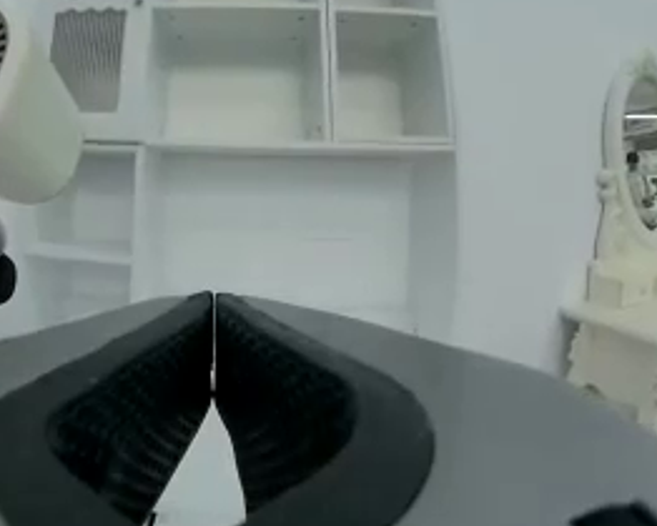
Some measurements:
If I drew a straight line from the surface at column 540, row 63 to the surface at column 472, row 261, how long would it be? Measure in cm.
around 68.2 cm
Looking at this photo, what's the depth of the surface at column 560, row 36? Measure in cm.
around 113.9 cm
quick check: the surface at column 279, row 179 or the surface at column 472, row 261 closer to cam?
the surface at column 279, row 179
